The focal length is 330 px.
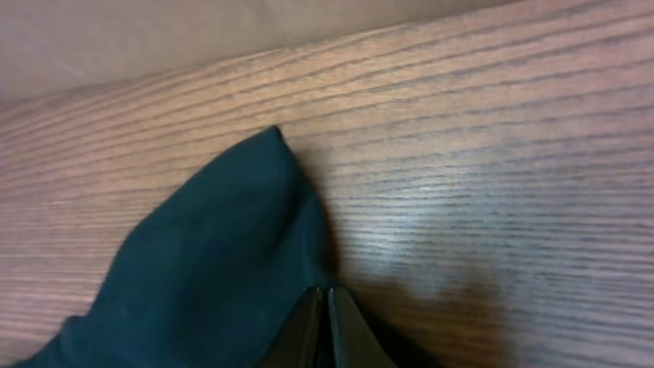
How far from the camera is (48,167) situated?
0.22m

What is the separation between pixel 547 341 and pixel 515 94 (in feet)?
0.30

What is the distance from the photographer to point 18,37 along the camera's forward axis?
0.573 ft

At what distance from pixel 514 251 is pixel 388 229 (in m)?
0.05

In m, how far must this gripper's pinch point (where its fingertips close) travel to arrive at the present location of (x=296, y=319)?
0.03

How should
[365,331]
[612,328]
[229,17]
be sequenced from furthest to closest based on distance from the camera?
[229,17] → [612,328] → [365,331]

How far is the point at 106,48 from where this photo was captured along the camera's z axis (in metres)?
0.18

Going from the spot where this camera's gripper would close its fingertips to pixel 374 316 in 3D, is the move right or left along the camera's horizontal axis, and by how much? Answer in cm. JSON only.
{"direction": "right", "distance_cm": 2.0}

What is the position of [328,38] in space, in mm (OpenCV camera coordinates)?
(2, -75, 172)

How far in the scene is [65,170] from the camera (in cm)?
21.4

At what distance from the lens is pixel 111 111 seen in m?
0.22

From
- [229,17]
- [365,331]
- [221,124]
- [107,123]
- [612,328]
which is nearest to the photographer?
[365,331]

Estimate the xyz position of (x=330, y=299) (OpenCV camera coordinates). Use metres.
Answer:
(0.002, 0.029, 0.083)

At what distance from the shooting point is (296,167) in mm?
151

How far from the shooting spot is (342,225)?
0.14 metres

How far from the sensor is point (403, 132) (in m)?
0.14

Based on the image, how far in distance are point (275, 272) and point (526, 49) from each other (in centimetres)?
14.2

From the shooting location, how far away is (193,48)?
18.3 cm

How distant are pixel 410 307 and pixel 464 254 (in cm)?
2.8

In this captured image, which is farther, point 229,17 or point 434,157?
point 229,17

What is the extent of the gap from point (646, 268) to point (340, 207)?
0.10 m

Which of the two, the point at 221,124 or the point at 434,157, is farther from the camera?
the point at 221,124

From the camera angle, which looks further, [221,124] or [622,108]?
[221,124]

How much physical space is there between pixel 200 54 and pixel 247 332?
0.15m

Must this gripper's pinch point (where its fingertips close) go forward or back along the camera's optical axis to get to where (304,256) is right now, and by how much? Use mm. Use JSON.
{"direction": "forward", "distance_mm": 46}

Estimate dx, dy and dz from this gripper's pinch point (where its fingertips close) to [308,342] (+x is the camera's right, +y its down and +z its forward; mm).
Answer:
(-3, -5, -32)

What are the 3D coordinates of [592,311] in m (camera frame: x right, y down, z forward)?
(0.086, 0.041, 0.106)
